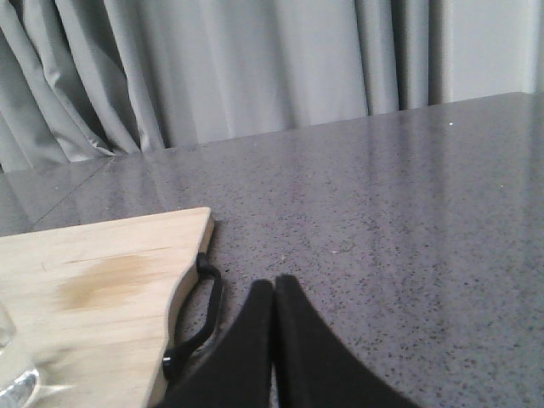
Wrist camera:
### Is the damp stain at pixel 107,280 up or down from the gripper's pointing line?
down

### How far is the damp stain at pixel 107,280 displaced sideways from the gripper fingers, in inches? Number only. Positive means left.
4.6

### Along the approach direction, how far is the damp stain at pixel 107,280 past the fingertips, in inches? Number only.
6.2

